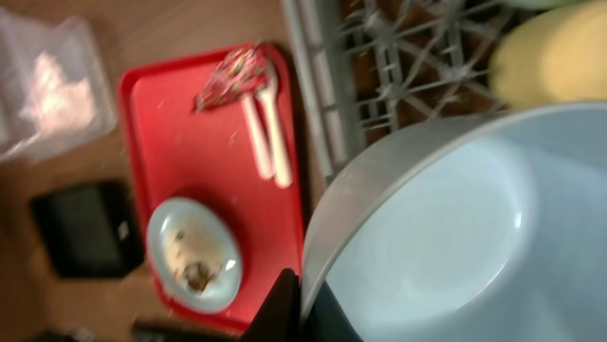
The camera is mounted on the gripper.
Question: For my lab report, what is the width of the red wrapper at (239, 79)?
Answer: Around 2.0 in.

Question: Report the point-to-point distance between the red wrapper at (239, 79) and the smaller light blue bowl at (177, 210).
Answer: Around 9.0 in.

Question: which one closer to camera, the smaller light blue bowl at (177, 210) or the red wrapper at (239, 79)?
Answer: The red wrapper.

